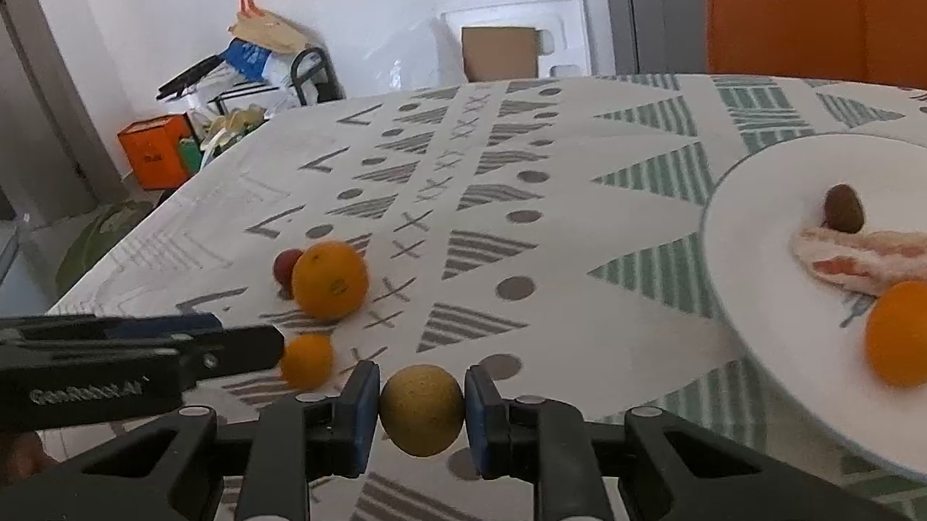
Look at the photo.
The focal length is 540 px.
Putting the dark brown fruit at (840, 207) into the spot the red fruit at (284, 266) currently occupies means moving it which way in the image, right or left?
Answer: left
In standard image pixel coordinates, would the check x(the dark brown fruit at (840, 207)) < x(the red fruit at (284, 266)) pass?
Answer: no
